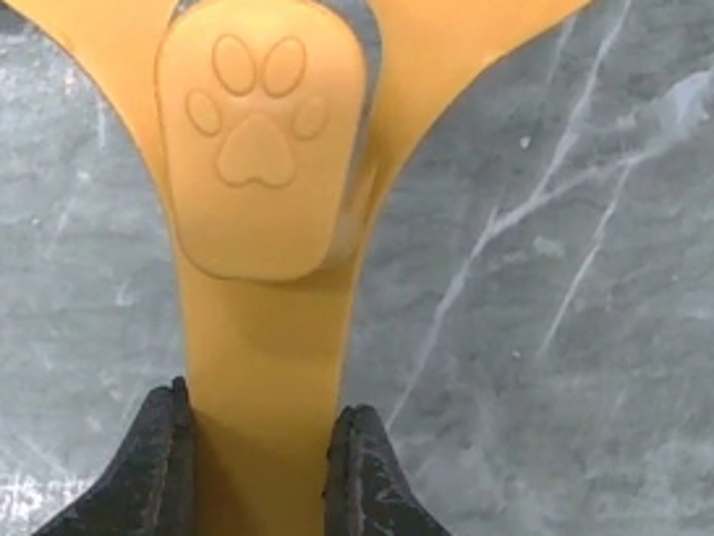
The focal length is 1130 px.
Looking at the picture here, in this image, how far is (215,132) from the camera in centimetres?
10.8

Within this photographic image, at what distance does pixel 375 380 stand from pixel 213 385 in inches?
7.07

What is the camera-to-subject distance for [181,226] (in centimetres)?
11.2

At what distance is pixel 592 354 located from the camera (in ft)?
1.034

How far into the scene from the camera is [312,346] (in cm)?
12.7

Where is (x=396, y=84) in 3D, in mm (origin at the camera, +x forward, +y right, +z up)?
(124, 4, 20)

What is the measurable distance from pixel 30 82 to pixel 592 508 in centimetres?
19.2

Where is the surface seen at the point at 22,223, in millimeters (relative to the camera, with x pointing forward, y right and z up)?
(292, -87, 11)

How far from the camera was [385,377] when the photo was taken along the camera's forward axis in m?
0.308

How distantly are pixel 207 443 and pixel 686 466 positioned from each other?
0.726ft

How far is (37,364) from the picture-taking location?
0.295m

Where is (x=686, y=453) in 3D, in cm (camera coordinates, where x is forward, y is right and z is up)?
(32.1, 9.3, -5.3)

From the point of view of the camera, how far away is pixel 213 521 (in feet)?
0.446

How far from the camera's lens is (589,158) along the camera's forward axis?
0.311 m

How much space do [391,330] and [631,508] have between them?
8.6 centimetres

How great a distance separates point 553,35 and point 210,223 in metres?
0.215

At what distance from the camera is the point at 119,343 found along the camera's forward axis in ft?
0.976

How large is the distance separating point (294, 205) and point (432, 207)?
19.7 centimetres
